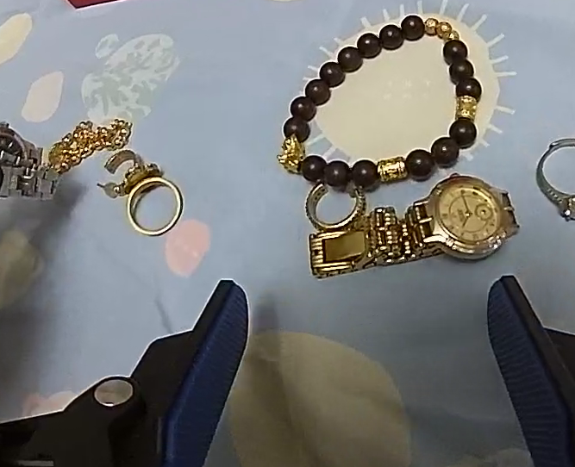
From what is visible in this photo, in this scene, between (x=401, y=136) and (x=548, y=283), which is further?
(x=401, y=136)

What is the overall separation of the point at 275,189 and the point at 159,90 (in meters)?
0.07

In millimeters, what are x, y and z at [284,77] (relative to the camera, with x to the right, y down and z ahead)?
(-2, -54, 181)

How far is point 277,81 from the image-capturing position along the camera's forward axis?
0.18 meters

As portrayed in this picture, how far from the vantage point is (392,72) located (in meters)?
0.17

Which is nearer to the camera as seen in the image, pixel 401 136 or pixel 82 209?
pixel 401 136

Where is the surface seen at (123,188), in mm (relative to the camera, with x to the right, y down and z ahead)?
(-60, -15, 188)

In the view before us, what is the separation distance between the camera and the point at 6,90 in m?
0.26

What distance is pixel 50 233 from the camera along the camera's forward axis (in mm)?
198

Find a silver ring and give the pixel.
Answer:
(572,180)

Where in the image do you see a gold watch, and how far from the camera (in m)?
(433, 232), 0.129 m

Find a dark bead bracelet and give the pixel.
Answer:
[385, 102]

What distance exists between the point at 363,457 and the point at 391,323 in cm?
3.6

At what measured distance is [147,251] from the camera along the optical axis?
176 millimetres

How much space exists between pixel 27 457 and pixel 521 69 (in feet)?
0.53

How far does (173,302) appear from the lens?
0.16 m

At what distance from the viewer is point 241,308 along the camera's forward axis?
12.6 centimetres

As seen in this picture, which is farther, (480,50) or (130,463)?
(480,50)

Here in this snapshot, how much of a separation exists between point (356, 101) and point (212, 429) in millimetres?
112

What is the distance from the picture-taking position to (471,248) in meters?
0.13
